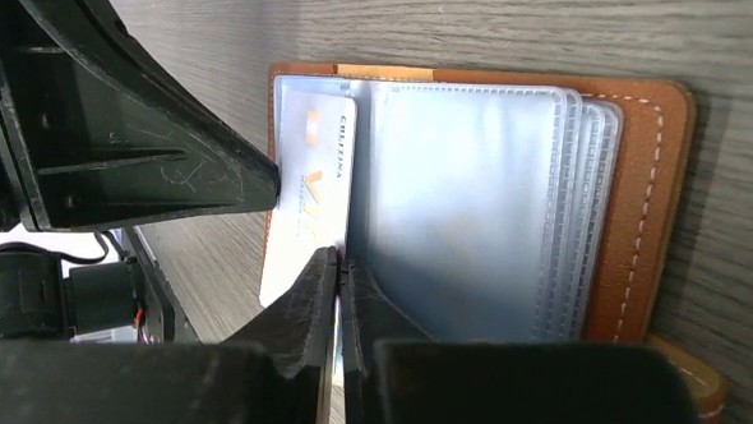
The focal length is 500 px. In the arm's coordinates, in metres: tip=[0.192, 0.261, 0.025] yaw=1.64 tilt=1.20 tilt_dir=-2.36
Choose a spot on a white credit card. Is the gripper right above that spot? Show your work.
White credit card: pixel (314, 136)
Going straight down, the gripper lands at: (337, 262)
Error right in the picture ≈ -0.016 m
Error up in the picture ≈ 0.038 m
Picture right, in the arm's axes = (cos(yaw), sin(yaw)) = (cos(1.64), sin(1.64)) = (-0.069, 0.998)
Picture up, in the arm's axes = (-sin(yaw), cos(yaw)) = (-0.998, -0.069)
Move = error right * picture right + error up * picture up = -0.016 * (-0.069, 0.998) + 0.038 * (-0.998, -0.069) = (-0.037, -0.019) m
Goal = tip + move = (0.192, 0.261) + (-0.037, -0.019) = (0.155, 0.242) m
Length of the move = sqrt((-0.037)^2 + (-0.019)^2) = 0.042 m
Lined up (within 0.02 m)? 0.042 >= 0.02, so no
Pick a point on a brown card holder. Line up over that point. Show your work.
Brown card holder: pixel (657, 107)
Going straight down, the gripper lands at: (337, 262)
Error right in the picture ≈ 0.084 m
Error up in the picture ≈ 0.040 m
Picture right, in the arm's axes = (cos(yaw), sin(yaw)) = (cos(1.64), sin(1.64)) = (-0.069, 0.998)
Picture up, in the arm's axes = (-sin(yaw), cos(yaw)) = (-0.998, -0.069)
Move = error right * picture right + error up * picture up = 0.084 * (-0.069, 0.998) + 0.040 * (-0.998, -0.069) = (-0.046, 0.081) m
Goal = tip + move = (0.192, 0.261) + (-0.046, 0.081) = (0.146, 0.342) m
Length of the move = sqrt((-0.046)^2 + 0.081^2) = 0.093 m
Lined up to begin with (within 0.02 m)? 0.093 >= 0.02, so no
